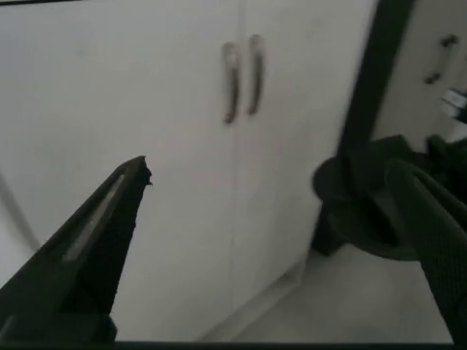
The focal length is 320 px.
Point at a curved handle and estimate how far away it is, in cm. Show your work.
Location: (258, 48)
Edges: (256, 112), (257, 35)
Span in pixels = sqrt((257 - 256)^2 + (112 - 35)^2) = 77 px
Real span ≈ 6.9 cm
Distance from the camera = focal length * real span / span in pixels = 320 * 6.9 / 77 = 28.7 cm
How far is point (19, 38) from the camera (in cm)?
16.2
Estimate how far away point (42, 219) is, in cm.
21.3
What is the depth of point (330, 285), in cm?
83.3
